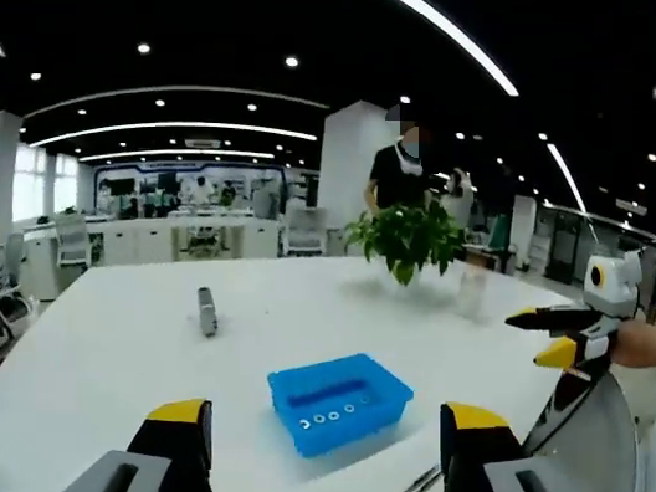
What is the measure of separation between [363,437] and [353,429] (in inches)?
1.42

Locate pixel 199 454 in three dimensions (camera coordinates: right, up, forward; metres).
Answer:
(-0.043, -0.067, 0.058)

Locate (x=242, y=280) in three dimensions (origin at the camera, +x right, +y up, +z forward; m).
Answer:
(-0.291, -0.113, 0.858)

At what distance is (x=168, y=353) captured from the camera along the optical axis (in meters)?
0.388

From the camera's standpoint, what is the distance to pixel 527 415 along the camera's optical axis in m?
0.274

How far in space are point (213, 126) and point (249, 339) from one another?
4886 millimetres

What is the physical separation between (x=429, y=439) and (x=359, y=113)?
341.8cm

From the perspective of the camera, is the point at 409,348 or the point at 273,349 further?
the point at 409,348

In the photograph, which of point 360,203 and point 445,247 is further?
point 360,203

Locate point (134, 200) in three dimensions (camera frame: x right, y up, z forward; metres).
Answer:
(-3.851, 1.043, 4.174)

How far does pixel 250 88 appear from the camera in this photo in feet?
10.079

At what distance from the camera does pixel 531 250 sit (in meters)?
4.235

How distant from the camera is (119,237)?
1979 mm

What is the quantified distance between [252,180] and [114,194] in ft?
9.644

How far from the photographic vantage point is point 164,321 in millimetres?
500

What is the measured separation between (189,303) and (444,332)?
671 millimetres

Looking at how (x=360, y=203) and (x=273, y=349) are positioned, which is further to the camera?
(x=360, y=203)

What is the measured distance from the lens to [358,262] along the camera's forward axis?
1280mm

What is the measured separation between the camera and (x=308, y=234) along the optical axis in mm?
3052

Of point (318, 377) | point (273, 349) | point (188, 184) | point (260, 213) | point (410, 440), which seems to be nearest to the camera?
point (410, 440)

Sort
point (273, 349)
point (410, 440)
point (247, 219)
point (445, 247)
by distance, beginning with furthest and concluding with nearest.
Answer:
point (247, 219), point (445, 247), point (273, 349), point (410, 440)

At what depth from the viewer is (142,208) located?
14.010 feet

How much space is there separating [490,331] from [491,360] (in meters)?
0.181
